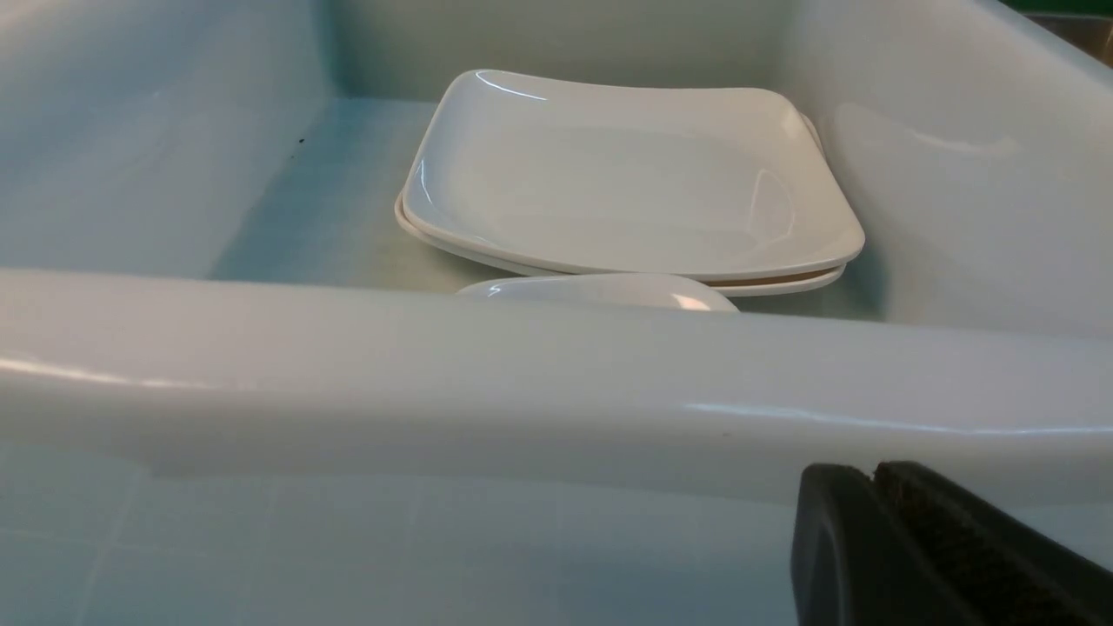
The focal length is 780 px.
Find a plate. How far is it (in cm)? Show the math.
Pixel: (577, 179)
Endpoints: (414, 163), (841, 193)
Size in the image = sqrt((841 - 414)^2 + (193 - 163)^2) = 428 px
Real size ≈ 23.6 cm
Distance from the camera = focal length * real size / size in the image = 780 * 23.6 / 428 = 43.0 cm
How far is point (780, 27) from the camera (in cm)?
56.0
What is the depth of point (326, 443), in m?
0.133
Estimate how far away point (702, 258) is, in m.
0.396
